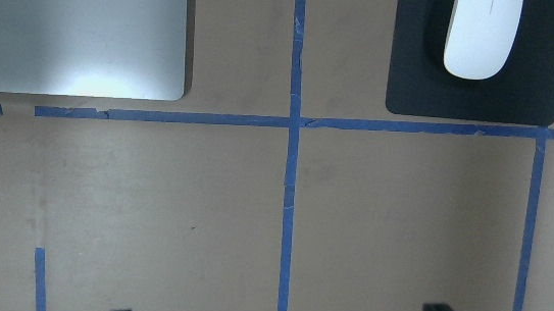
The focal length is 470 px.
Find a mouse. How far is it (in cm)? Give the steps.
Position in the image: (485, 14)
Endpoints: (452, 9), (518, 25)
Size in pixels = sqrt((518 - 452)^2 + (25 - 9)^2) = 68 px
Real size ≈ 6.1 cm
Depth = focal length * real size / size in pixels = 470 * 6.1 / 68 = 42.2 cm
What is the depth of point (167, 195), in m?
0.467
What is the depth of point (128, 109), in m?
0.455
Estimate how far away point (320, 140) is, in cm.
45.7
